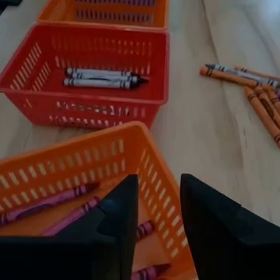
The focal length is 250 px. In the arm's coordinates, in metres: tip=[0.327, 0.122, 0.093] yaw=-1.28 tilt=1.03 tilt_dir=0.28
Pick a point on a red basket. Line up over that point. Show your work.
Red basket: at (139, 54)
Where the gripper would land: (145, 251)
Offset right in the image ≈ -0.003 m
Offset up in the image ≈ 0.212 m
Image right, in the arm's axes = (cos(yaw), sin(yaw)) = (cos(-1.28), sin(-1.28)) = (0.287, -0.958)
Image up, in the arm's axes = (-sin(yaw), cos(yaw)) = (0.958, 0.287)
Move = offset right × image right + offset up × image up = -0.003 × (0.287, -0.958) + 0.212 × (0.958, 0.287) = (0.202, 0.064) m
Goal = tip + move = (0.327, 0.122) + (0.202, 0.064) = (0.529, 0.186) m
Distance to move = √(0.202² + 0.064²) = 0.212 m
Lined up already (within 0.02 m)? 0.212 ≥ 0.02, so no
